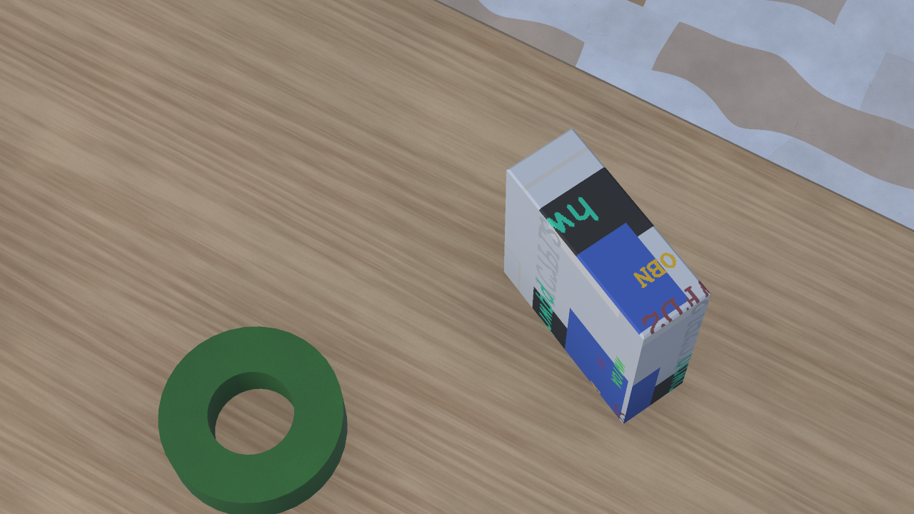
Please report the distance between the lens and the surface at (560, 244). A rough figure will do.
The camera is separated from the surface at (560, 244) by 561 millimetres.
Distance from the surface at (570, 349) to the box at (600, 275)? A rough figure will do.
The segment joining the box at (600, 275) and the surface at (570, 349) has a length of 82 millimetres.
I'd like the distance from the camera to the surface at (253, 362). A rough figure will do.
Looking through the camera, the surface at (253, 362) is about 614 millimetres away.
